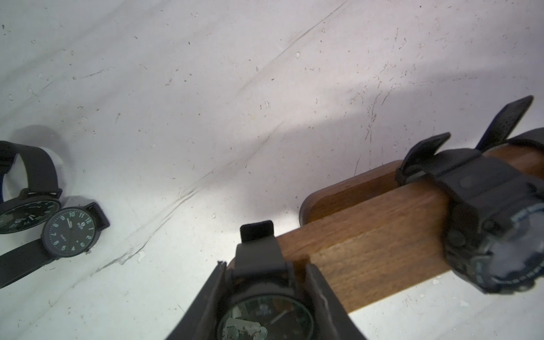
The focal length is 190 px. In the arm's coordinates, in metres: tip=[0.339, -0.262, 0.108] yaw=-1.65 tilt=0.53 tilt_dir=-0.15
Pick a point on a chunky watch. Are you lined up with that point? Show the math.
Chunky watch: pixel (493, 233)
Where the gripper would land: (267, 275)
Error right in the image ≈ 0.102 m
Error up in the image ≈ 0.021 m
Image right, in the arm's axes = (cos(yaw), sin(yaw)) = (cos(-1.65), sin(-1.65)) = (-0.079, -0.997)
Image up, in the arm's axes = (-sin(yaw), cos(yaw)) = (0.997, -0.079)
Move = error right * image right + error up * image up = 0.102 * (-0.079, -0.997) + 0.021 * (0.997, -0.079) = (0.013, -0.103) m
Goal = tip + move = (0.339, -0.262) + (0.013, -0.103) = (0.352, -0.365) m
Distance to move = sqrt(0.013^2 + (-0.103)^2) = 0.104 m
Lined up (within 0.02 m)? 0.104 >= 0.02, so no
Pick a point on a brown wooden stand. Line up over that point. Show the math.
Brown wooden stand: pixel (367, 235)
Where the gripper would land: (267, 275)
Error right in the image ≈ 0.051 m
Error up in the image ≈ 0.017 m
Image right, in the arm's axes = (cos(yaw), sin(yaw)) = (cos(-1.65), sin(-1.65)) = (-0.079, -0.997)
Image up, in the arm's axes = (-sin(yaw), cos(yaw)) = (0.997, -0.079)
Move = error right * image right + error up * image up = 0.051 * (-0.079, -0.997) + 0.017 * (0.997, -0.079) = (0.013, -0.052) m
Goal = tip + move = (0.339, -0.262) + (0.013, -0.052) = (0.352, -0.314) m
Distance to move = sqrt(0.013^2 + (-0.052)^2) = 0.054 m
Lined up already (within 0.02 m)? 0.054 >= 0.02, so no
